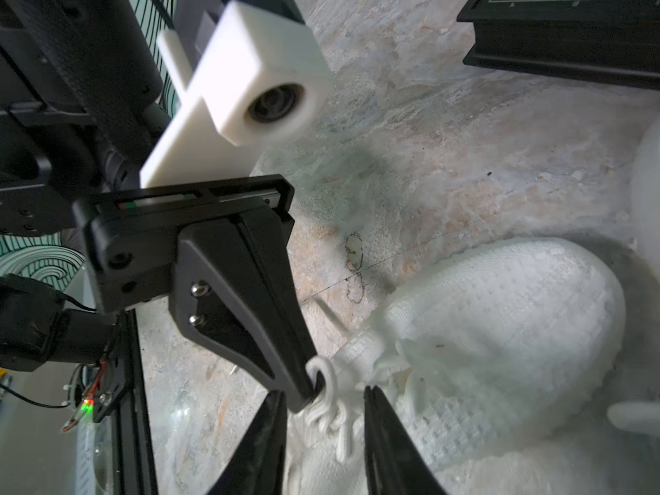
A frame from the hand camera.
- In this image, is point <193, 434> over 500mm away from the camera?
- No
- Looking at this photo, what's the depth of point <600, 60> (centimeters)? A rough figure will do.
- 18cm
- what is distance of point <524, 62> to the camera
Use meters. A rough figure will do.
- 0.20m
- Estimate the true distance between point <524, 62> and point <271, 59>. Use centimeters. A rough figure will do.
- 22cm
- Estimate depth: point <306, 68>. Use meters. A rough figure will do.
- 0.08m
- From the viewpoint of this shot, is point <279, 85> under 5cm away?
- No
